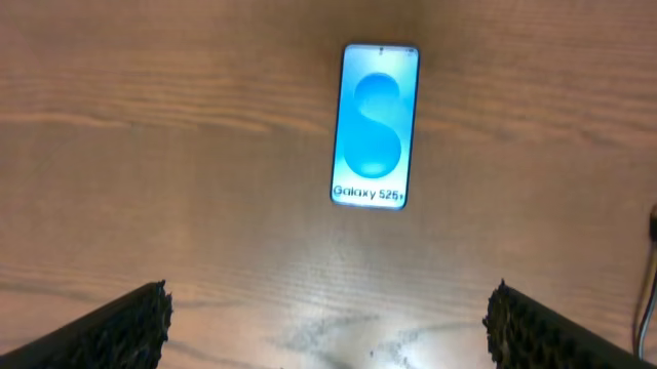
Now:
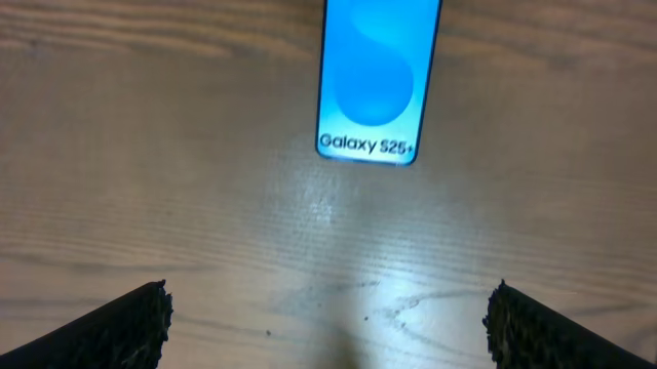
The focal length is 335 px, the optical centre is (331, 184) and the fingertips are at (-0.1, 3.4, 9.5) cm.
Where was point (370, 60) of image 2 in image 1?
[369, 132]
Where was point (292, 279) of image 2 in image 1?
[305, 313]
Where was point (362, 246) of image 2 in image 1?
[366, 281]
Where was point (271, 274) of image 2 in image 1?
[288, 309]
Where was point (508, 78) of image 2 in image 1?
[468, 147]
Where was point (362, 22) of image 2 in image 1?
[365, 107]
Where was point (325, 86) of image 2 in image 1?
[338, 150]
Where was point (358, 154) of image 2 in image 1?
[363, 200]
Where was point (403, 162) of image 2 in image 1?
[397, 206]
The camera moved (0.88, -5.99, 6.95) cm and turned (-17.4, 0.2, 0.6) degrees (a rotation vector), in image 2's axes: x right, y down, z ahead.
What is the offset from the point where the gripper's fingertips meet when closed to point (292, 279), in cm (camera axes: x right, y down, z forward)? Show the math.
In image 1: (305, 313)
Lens distortion: small
Without the rotation = (305, 313) rotated by (17.4, -0.2, -0.6) degrees = (306, 206)
Disparity in y = 206 − 279 = -73 px
Pixels from centre = 206 − 184 = 22 px
Depth = (focal length × move down − pixels from centre × move ahead) / disparity = (335 × (-5.99) − 22 × 6.95) / (-73) = (-2006.65 − 152.9) / (-73) = -2159.55 / (-73) = 29.6 cm
Right of the camera = (x − centre x) × depth / focal length = (292 − 331) × 29.6 / 335 = -3.4 cm
Down from the camera = (y − centre y) × depth / focal length = (279 − 184) × 29.6 / 335 = 8.4 cm
Offset = (right, down, depth) − fingertips = (-3.4, 8.4, 29.6) − (-0.1, 3.4, 9.5) = (-3.3, 5.0, 20.1) cm
Would closing now pinch that exact spot? no
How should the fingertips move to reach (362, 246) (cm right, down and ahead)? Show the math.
In image 1: (366, 281)
Lens distortion: small
Without the rotation = (366, 281) rotated by (17.4, -0.2, -0.6) degrees = (364, 176)
Disparity in y = 176 − 246 = -70 px
Pixels from centre = 176 − 184 = -8 px
Depth = (focal length × move down − pixels from centre × move ahead) / disparity = (335 × (-5.99) − (-8) × 6.95) / (-70) = (-2006.65 − (-55.6)) / (-70) = -1951.05 / (-70) = 27.9 cm
Right of the camera = (x − centre x) × depth / focal length = (362 − 331) × 27.9 / 335 = 2.6 cm
Down from the camera = (y − centre y) × depth / focal length = (246 − 184) × 27.9 / 335 = 5.2 cm
Offset = (right, down, depth) − fingertips = (2.6, 5.2, 27.9) − (-0.1, 3.4, 9.5) = (2.7, 1.8, 18.4) cm
Would closing now pinch that exact spot? no
